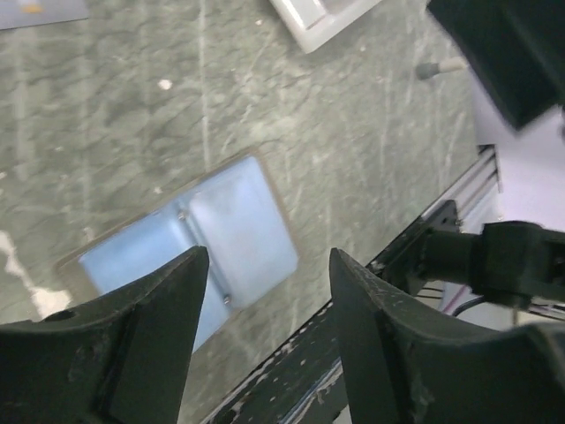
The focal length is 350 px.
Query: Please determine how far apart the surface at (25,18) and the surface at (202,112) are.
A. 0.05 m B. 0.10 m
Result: B
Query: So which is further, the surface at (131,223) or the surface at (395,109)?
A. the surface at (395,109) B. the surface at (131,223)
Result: A
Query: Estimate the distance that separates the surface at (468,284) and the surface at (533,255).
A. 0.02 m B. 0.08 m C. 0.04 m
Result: B
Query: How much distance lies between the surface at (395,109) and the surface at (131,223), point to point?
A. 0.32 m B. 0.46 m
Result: A
